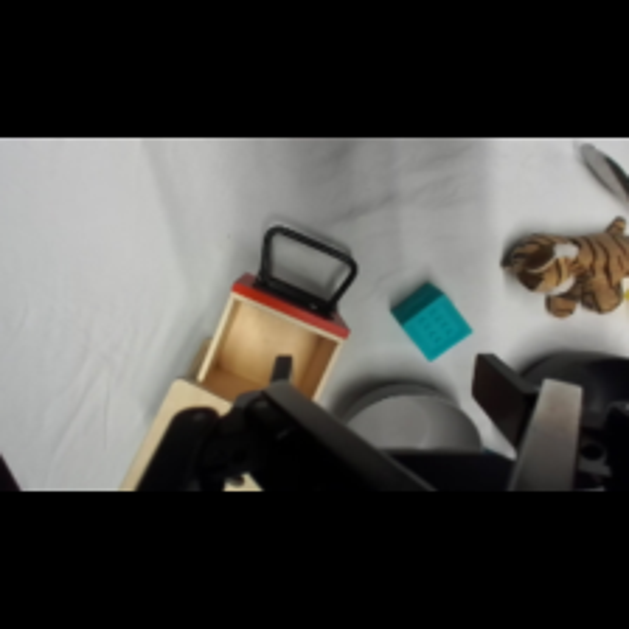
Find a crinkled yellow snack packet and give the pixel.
Not in the image.
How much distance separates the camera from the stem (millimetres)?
Not visible.
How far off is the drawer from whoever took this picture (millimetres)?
408
